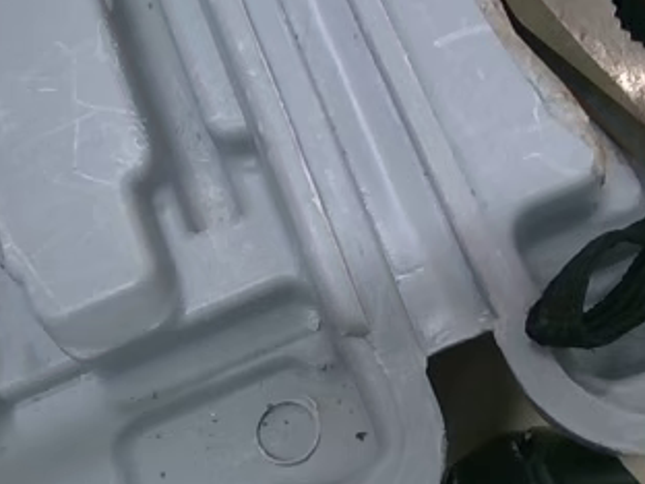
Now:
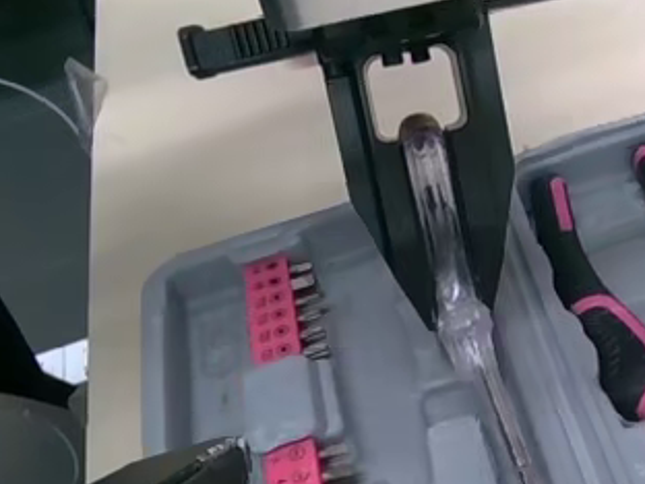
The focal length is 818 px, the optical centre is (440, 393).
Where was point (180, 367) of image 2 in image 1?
out of view
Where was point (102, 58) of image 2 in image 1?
out of view
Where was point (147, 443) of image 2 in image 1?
out of view
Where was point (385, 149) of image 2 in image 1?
out of view
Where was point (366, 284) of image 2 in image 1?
out of view
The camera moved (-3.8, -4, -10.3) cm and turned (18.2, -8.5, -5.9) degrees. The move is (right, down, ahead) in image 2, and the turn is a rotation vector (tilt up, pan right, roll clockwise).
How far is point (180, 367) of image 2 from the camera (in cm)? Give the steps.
Match in image 1: out of view, so can't triangulate
Estimated depth ≈ 27.5 cm
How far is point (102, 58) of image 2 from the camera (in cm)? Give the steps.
Match in image 1: out of view, so can't triangulate
Estimated depth ≈ 43.6 cm
